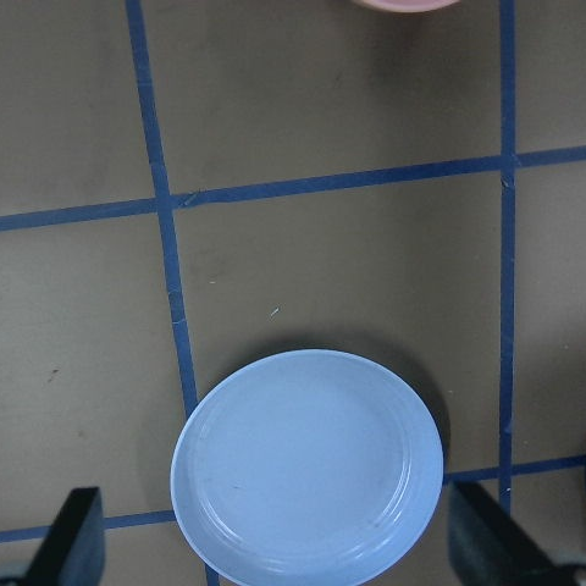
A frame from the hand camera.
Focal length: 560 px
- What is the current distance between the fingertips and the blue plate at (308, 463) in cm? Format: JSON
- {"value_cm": 28.8}
